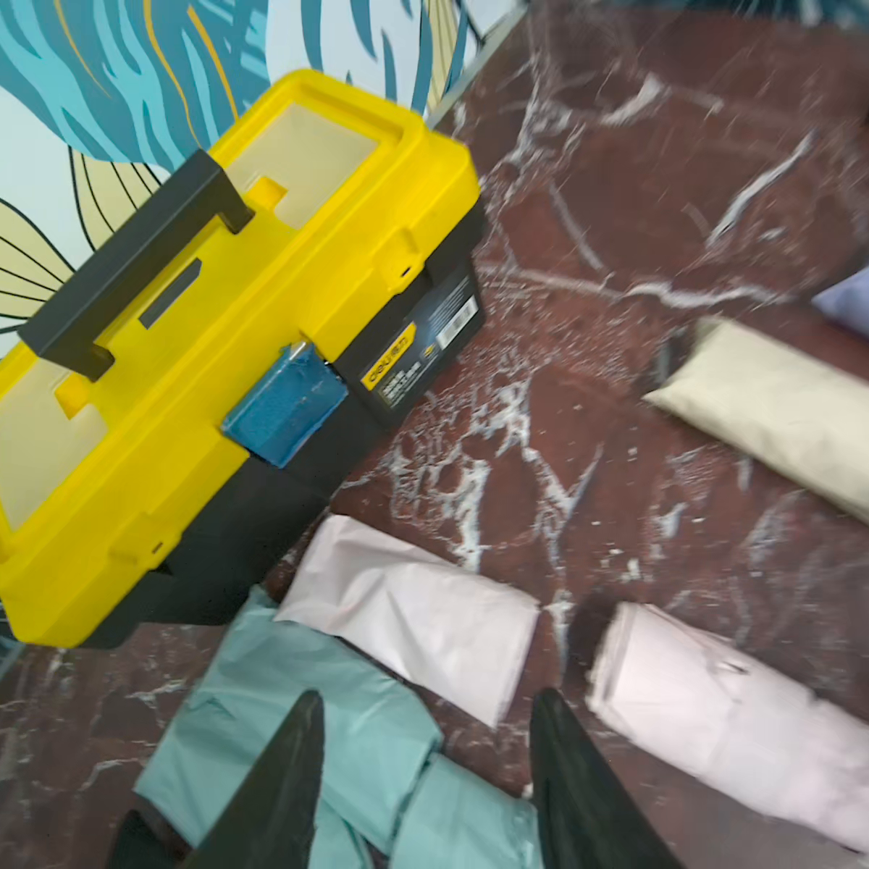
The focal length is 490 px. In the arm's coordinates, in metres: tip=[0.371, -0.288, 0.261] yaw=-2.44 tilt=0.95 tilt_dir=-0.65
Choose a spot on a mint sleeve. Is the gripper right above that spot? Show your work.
Mint sleeve: at (276, 653)
Going straight down, the gripper lands at: (544, 688)
Error right in the image ≈ -0.183 m
Error up in the image ≈ 0.021 m
Image right, in the arm's axes = (cos(yaw), sin(yaw)) = (cos(-2.44), sin(-2.44)) = (-0.764, -0.645)
Image up, in the arm's axes = (-sin(yaw), cos(yaw)) = (0.645, -0.764)
Move = error right × image right + error up × image up = -0.183 × (-0.764, -0.645) + 0.021 × (0.645, -0.764) = (0.153, 0.102) m
Target = tip + move = (0.371, -0.288) + (0.153, 0.102) = (0.524, -0.186) m
Length of the move = √(0.153² + 0.102²) = 0.184 m
Lined up (within 0.02 m)? 0.184 ≥ 0.02, so no
